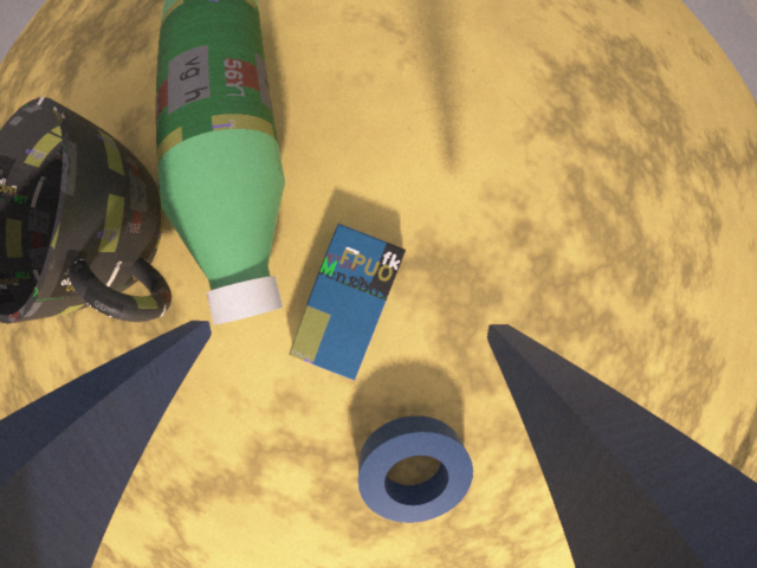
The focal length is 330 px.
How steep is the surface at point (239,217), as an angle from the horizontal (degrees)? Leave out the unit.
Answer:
40
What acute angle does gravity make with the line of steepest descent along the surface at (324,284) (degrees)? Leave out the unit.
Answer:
90
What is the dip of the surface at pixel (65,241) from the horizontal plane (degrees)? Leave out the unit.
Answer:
90
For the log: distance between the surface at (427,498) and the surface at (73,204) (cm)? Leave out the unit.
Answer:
20
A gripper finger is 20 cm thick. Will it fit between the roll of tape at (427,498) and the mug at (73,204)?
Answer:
No.
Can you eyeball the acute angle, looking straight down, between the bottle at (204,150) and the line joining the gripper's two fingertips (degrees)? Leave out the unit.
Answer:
76
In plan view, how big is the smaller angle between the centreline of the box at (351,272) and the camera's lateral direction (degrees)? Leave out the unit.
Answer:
69
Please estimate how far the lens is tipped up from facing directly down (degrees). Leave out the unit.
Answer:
3
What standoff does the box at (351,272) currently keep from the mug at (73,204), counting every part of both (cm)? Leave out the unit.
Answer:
6
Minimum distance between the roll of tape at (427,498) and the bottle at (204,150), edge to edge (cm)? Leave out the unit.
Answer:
8
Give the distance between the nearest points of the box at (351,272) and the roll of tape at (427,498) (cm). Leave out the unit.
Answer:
3
